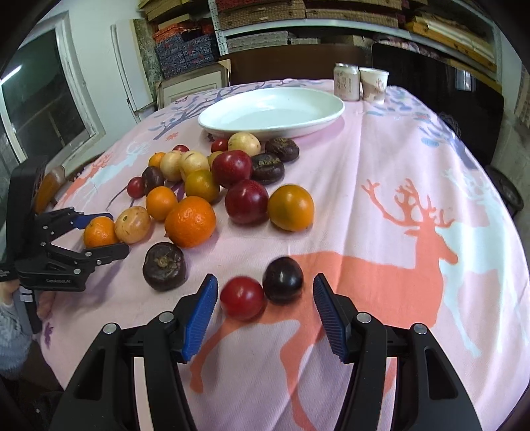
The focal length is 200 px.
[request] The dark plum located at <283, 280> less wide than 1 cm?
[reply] no
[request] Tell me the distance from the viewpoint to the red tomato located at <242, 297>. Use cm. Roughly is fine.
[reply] 11
